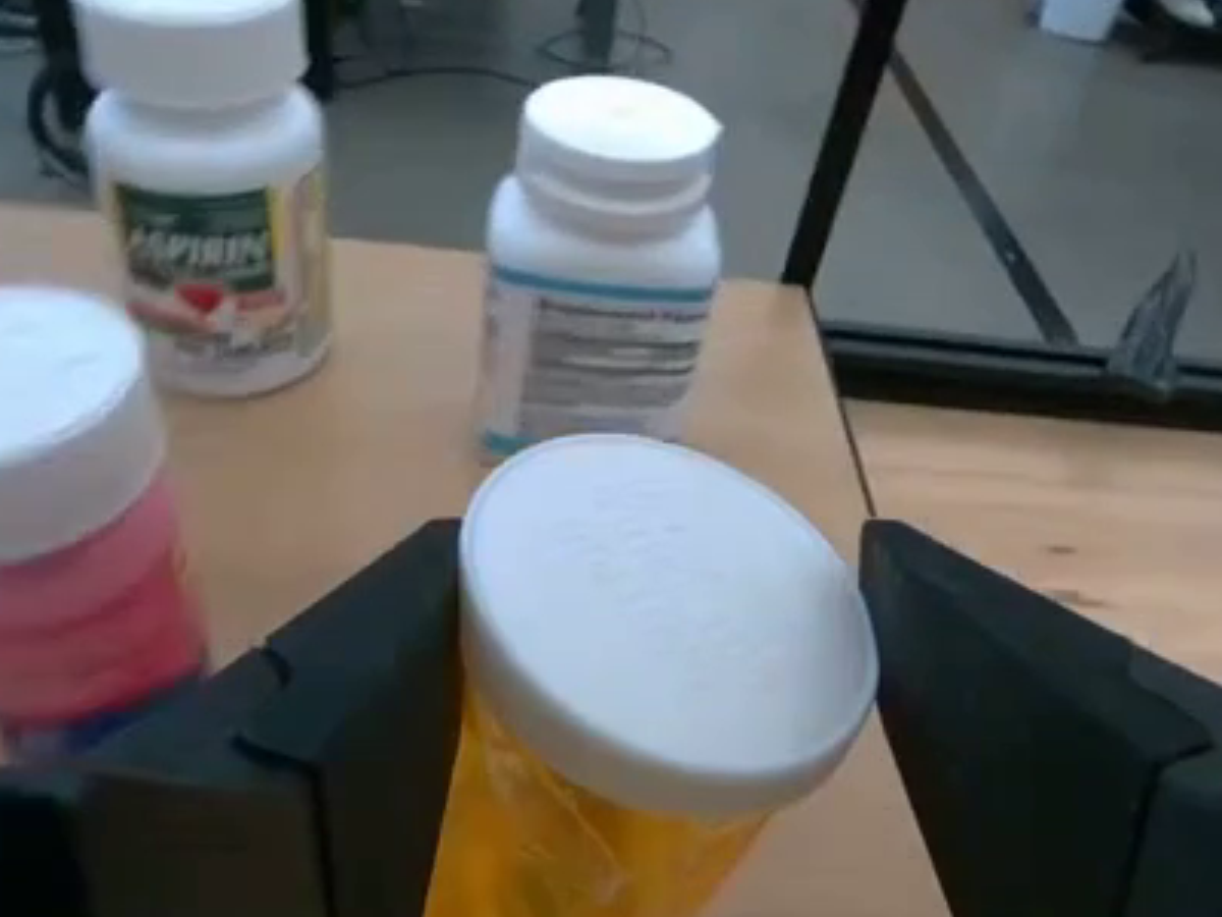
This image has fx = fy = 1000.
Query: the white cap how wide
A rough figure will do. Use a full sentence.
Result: The real-world width of the white cap is close to 4cm.
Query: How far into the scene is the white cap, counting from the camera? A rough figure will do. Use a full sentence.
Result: The white cap sits 9cm from the camera.
